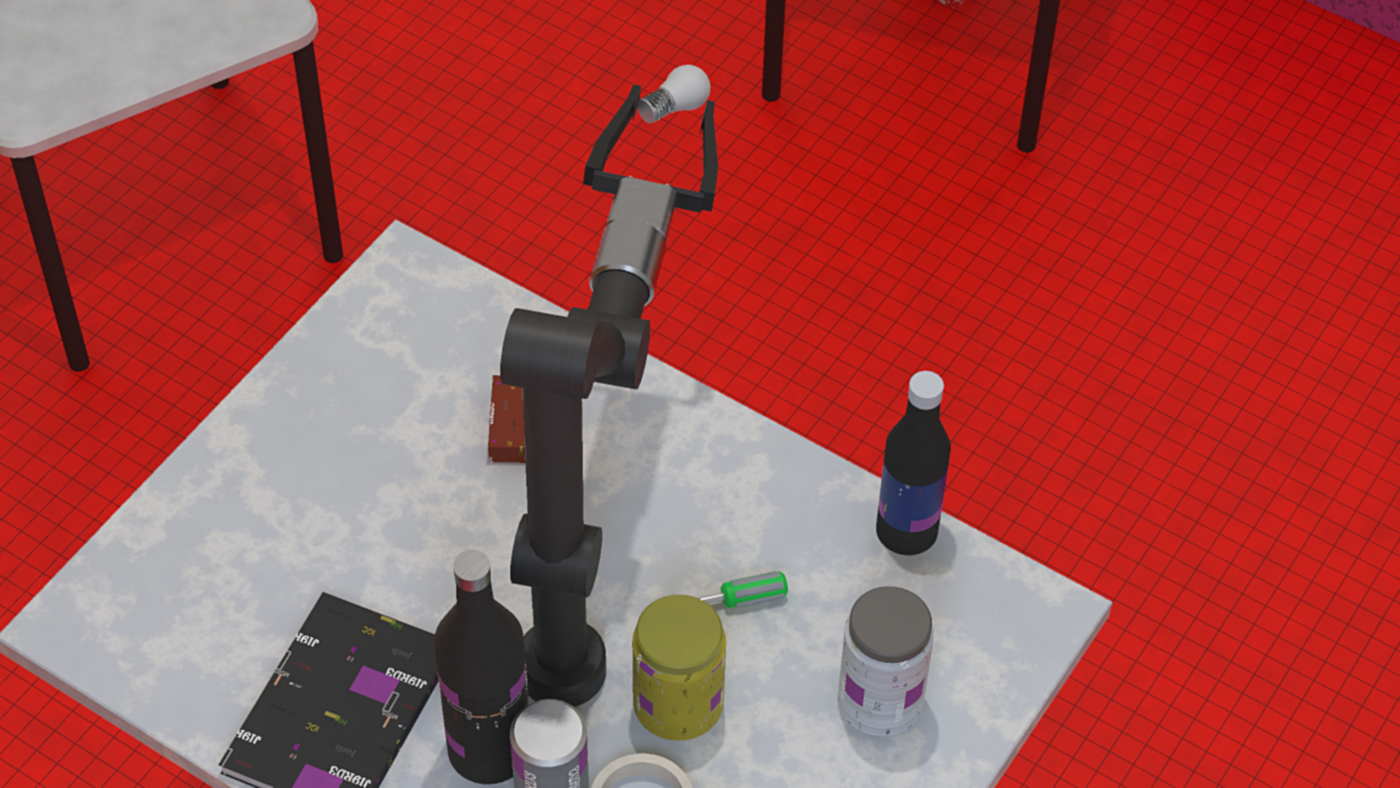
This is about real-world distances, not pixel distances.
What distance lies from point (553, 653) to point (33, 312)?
5.084ft

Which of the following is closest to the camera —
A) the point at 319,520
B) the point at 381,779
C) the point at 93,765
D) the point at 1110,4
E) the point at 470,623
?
the point at 470,623

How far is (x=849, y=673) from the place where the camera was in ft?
7.899

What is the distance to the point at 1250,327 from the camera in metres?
3.737

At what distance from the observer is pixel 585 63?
4017mm

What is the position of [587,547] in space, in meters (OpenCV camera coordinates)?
(-0.096, 0.131, 2.313)

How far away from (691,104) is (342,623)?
583 mm

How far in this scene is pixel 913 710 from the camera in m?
2.442

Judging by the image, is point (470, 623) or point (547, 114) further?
point (547, 114)

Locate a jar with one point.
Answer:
(678, 667)

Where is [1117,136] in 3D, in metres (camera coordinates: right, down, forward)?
(0.606, -0.374, 3.945)

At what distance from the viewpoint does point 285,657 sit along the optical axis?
2.487 m

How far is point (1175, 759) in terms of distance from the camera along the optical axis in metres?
3.332

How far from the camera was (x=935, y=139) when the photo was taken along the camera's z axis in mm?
3937

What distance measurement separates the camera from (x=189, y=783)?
10.805 ft

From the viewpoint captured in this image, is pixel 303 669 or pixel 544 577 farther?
pixel 303 669

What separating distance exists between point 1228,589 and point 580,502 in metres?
1.447

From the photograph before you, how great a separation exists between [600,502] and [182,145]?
4.985 feet

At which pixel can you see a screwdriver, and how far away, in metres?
[750, 590], 2.529 metres
